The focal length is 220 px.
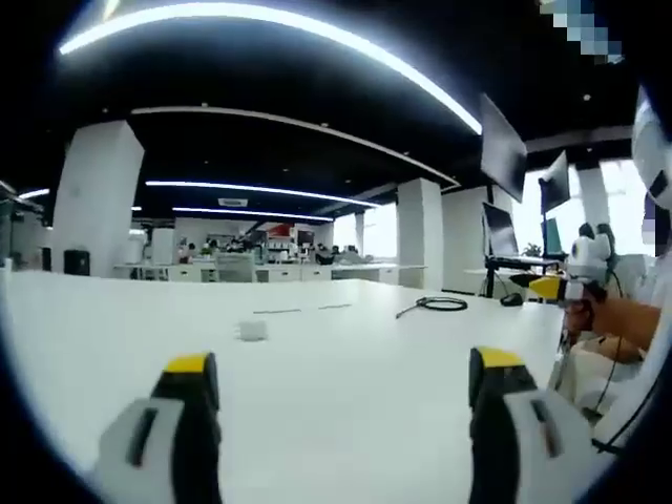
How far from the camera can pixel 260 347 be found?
0.334 metres

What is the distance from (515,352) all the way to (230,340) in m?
0.498

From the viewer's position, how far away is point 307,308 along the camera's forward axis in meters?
0.639

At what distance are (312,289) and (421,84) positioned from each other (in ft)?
7.312

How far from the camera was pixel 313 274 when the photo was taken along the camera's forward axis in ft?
9.069

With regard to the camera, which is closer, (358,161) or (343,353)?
(343,353)

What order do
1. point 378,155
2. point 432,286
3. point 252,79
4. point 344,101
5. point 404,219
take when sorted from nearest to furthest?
point 252,79 → point 344,101 → point 378,155 → point 432,286 → point 404,219

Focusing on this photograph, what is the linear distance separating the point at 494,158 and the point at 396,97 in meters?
2.250

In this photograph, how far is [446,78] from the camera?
1.714 m

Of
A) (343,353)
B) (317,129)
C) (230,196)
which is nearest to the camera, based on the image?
(343,353)

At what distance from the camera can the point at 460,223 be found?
4.934 m

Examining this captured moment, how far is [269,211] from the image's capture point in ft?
20.612

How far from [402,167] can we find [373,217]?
6.991ft

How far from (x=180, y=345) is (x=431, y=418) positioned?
1.238 feet

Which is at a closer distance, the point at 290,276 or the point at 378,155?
the point at 290,276

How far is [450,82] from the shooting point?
1.756 m

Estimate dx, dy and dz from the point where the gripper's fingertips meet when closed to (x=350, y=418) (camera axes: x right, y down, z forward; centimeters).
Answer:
(1.2, 11.1, 4.5)

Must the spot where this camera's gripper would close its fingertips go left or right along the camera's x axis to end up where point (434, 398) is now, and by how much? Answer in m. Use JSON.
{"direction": "right", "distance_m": 0.107}

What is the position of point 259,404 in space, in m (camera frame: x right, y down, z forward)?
(-0.084, 0.160, 0.179)

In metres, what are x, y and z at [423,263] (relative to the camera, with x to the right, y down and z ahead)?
(1.761, 0.251, 4.445)

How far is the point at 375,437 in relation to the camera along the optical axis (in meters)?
0.139

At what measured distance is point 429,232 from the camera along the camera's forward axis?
458.2 cm

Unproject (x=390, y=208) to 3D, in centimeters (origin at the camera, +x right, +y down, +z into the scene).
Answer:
(139.4, -119.7, 602.0)

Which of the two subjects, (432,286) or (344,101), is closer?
(344,101)

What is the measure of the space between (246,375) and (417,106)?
10.805 feet

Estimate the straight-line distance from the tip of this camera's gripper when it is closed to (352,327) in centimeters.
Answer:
37.1

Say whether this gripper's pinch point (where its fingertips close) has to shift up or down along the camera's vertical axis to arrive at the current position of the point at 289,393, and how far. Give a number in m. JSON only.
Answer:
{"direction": "down", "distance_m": 0.111}
